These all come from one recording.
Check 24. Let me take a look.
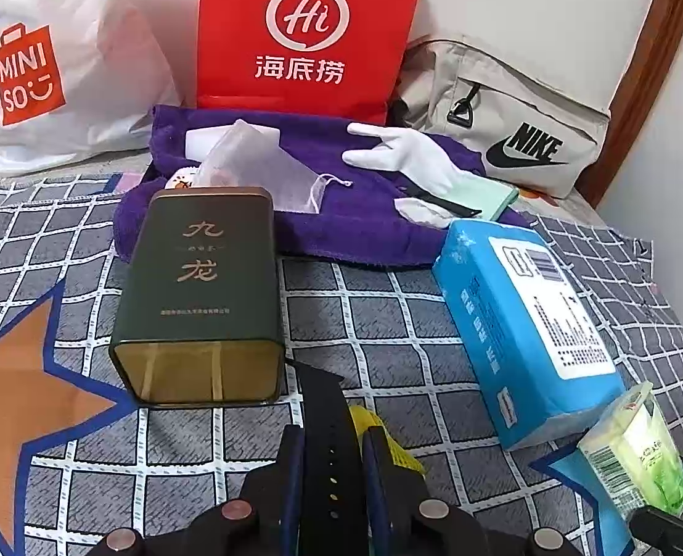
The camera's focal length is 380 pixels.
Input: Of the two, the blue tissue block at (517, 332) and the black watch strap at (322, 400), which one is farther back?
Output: The blue tissue block.
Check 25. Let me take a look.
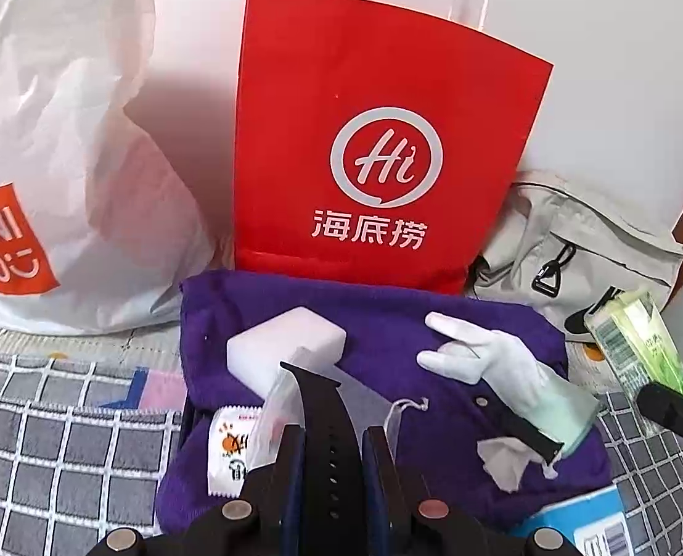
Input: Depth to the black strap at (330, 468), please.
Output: 10.5 cm.
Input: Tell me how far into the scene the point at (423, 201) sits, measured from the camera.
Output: 30.4 cm.
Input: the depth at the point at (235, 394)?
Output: 24.5 cm.
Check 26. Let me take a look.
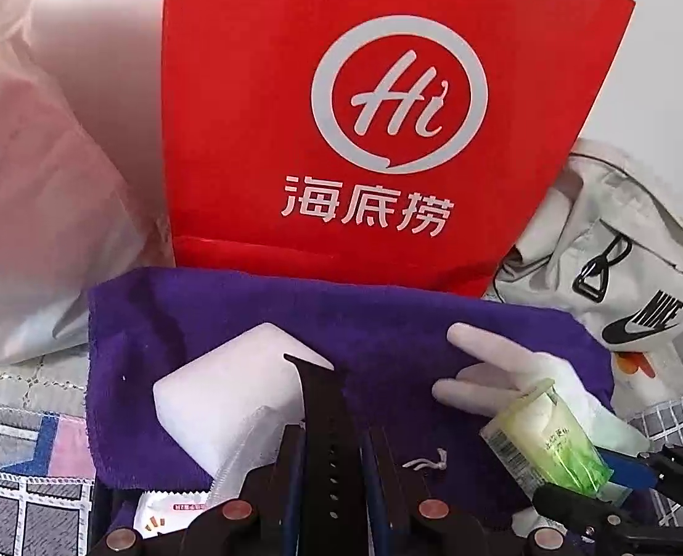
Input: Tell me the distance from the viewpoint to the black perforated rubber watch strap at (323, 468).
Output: 10.3 cm.
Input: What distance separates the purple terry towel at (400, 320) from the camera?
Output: 24.8 cm.
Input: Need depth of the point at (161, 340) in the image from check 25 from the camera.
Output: 29.7 cm.
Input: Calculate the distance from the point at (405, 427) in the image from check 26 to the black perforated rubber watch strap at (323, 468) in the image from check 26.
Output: 12.0 cm.
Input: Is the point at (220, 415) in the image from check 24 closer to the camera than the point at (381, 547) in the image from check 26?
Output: Nope.
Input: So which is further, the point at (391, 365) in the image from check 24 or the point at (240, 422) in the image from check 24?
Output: The point at (391, 365) in the image from check 24.
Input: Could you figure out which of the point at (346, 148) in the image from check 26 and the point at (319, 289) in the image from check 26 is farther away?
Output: The point at (319, 289) in the image from check 26.
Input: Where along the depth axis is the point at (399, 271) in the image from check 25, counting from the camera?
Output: 34.9 cm.
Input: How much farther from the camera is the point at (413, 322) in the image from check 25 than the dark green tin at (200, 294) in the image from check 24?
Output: 19.2 cm.
